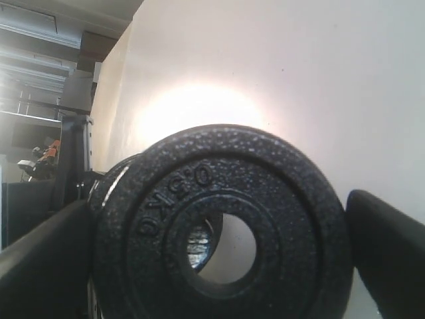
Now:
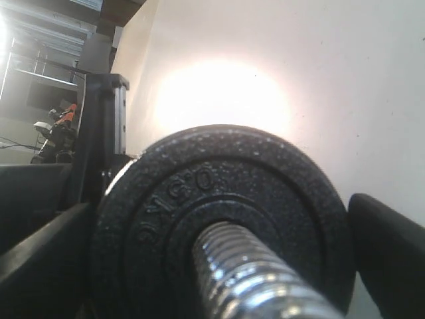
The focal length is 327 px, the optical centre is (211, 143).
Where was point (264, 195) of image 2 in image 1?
moved
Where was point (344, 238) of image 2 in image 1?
moved
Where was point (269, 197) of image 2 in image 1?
moved
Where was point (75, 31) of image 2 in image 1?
[56, 69]
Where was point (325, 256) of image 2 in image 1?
moved
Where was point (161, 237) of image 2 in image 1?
moved
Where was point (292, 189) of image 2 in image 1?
moved
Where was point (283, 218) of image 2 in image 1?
moved
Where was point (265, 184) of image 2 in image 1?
moved
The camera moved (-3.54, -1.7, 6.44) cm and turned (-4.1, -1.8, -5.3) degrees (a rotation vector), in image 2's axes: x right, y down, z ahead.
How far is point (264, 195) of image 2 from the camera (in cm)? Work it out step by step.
Match in image 1: it moved, so can't triangulate
Estimated depth ≈ 9.3 cm
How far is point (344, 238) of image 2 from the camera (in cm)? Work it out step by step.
Match in image 1: it moved, so can't triangulate
Estimated depth ≈ 9.4 cm
